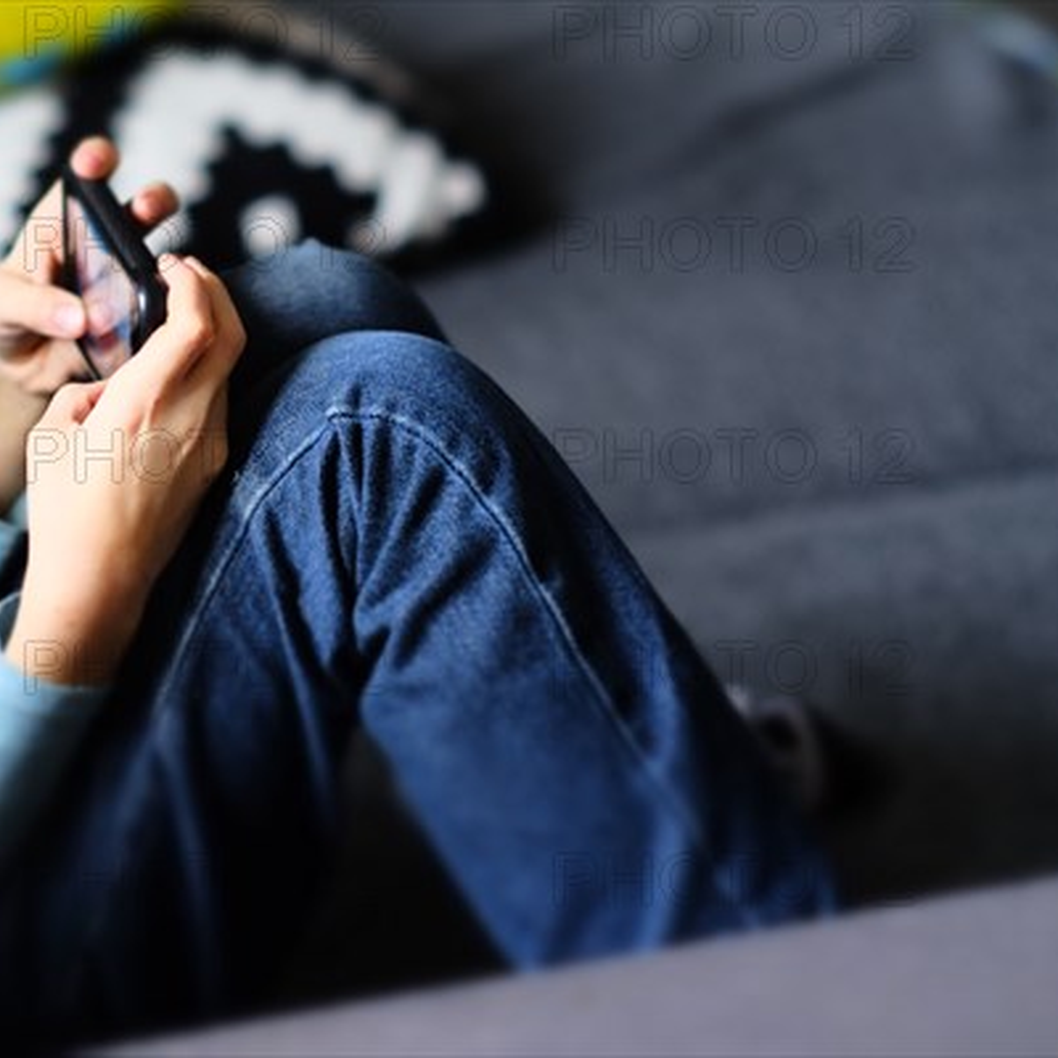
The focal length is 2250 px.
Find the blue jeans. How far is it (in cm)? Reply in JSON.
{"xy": [408, 651], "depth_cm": 101.3}
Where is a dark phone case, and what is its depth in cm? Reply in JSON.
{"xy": [120, 249], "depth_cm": 96.3}
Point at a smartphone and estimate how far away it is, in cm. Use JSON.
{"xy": [109, 276], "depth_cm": 97.6}
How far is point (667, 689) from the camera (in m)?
1.013
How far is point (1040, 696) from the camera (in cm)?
128.4
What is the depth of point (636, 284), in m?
1.455
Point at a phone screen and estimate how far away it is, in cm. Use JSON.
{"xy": [101, 292], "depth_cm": 98.8}
